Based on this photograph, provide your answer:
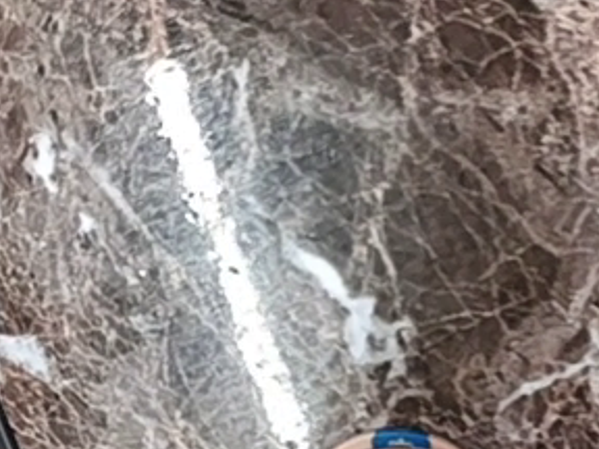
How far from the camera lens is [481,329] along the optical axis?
0.12 metres

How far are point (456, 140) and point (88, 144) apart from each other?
72 mm

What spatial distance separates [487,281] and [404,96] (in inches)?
1.44

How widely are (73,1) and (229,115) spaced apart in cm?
4.4

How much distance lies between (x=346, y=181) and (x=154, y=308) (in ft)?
0.15

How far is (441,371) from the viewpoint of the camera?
127 mm

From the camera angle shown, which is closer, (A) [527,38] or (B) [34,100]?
(A) [527,38]

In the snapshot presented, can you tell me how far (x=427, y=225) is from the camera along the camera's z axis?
126 millimetres

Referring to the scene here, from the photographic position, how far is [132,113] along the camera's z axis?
0.14m

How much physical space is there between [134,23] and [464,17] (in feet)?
0.21

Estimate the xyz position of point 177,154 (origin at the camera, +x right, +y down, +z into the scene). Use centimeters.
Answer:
(-2.4, -1.3, 13.6)

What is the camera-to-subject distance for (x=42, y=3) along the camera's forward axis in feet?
0.47

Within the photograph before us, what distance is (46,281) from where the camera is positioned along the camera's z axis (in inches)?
5.67

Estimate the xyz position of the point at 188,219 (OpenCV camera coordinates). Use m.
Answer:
(-0.021, -0.001, 0.136)

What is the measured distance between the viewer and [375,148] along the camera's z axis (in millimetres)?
128

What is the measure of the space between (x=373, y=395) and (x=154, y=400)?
45 mm

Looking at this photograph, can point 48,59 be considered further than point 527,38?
Yes

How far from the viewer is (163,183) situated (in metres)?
0.14

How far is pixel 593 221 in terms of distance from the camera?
12.0 cm

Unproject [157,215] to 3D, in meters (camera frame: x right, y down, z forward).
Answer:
(-0.028, -0.002, 0.138)
